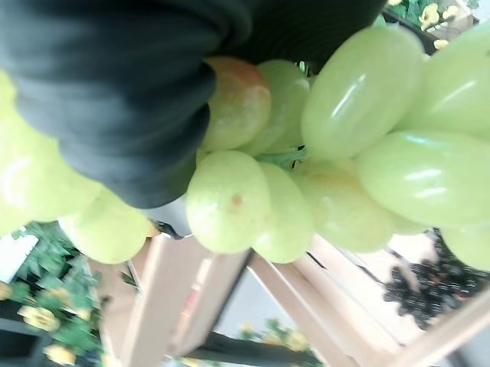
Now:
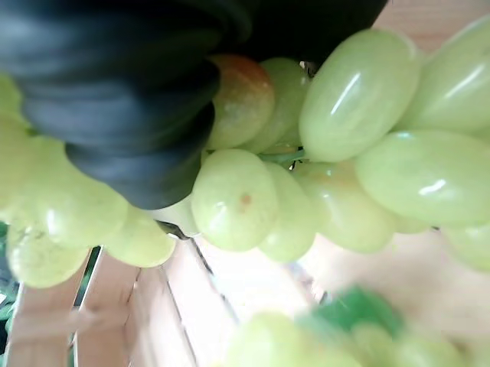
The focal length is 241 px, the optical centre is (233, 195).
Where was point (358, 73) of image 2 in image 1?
moved
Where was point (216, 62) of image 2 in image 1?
on the gripper
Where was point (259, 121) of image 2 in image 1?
moved
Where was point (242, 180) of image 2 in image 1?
moved
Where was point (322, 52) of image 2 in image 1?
on the gripper
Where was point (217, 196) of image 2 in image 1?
moved
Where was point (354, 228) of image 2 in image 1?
moved
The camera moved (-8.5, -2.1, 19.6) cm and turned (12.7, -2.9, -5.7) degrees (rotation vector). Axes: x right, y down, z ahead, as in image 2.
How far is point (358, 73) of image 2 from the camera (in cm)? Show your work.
Same point in image 1: it moved, so can't triangulate
Depth ≈ 6.1 cm
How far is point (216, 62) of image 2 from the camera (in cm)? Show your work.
Same point in image 1: it moves with the camera, so can't triangulate
Depth ≈ 7.0 cm
